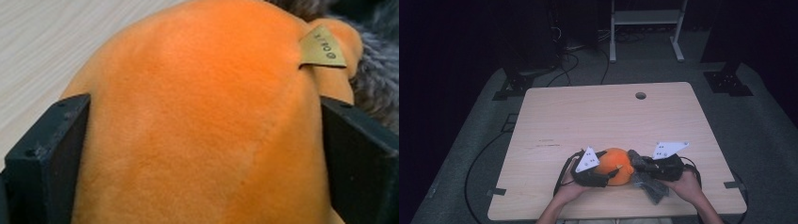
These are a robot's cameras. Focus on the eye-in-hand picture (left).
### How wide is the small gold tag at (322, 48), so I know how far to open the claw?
1.0 centimetres

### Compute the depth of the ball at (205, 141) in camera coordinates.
7.8 centimetres

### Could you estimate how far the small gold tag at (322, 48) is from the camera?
8.8 centimetres

